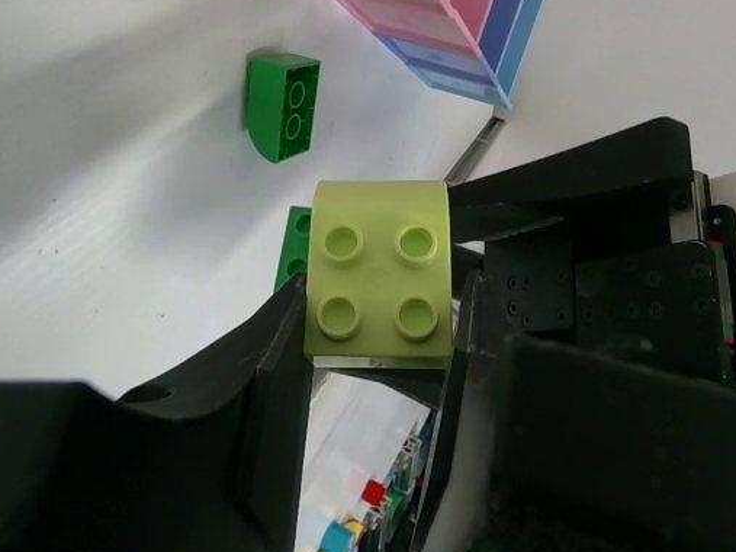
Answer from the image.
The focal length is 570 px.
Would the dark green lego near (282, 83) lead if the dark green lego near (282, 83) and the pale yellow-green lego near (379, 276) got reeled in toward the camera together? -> no
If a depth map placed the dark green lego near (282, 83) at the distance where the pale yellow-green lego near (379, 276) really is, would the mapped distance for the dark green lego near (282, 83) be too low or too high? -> too low
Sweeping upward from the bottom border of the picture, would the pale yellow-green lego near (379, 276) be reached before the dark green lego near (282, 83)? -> yes
